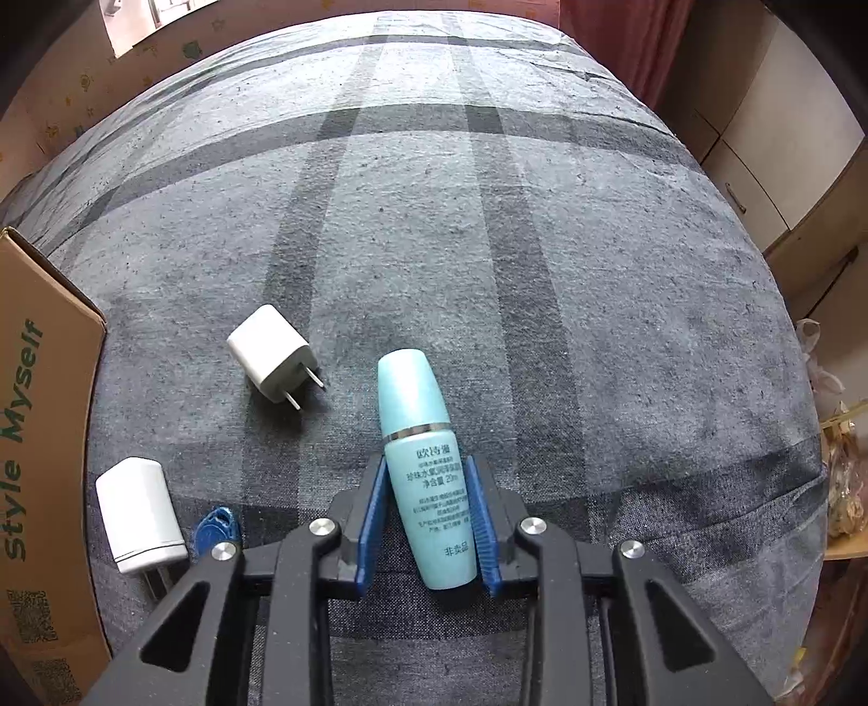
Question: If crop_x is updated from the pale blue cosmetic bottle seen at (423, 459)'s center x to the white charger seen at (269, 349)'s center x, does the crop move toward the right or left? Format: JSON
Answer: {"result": "left"}

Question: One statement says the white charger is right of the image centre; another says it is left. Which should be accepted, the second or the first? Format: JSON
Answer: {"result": "the second"}

